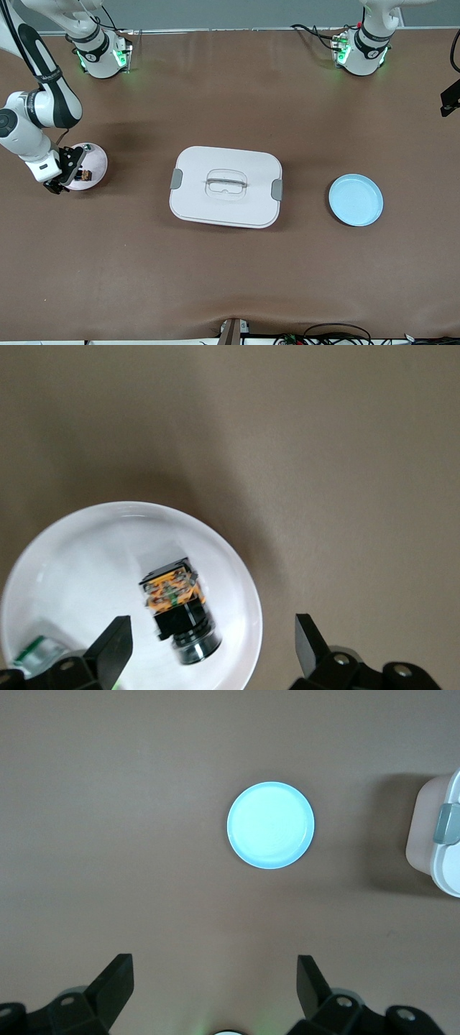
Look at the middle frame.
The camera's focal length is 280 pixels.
camera-to-switch at pixel column 179, row 609 distance (centimetres)	18.6
side shift to align with the switch at pixel column 179, row 609 (centimetres)	left: 2.4
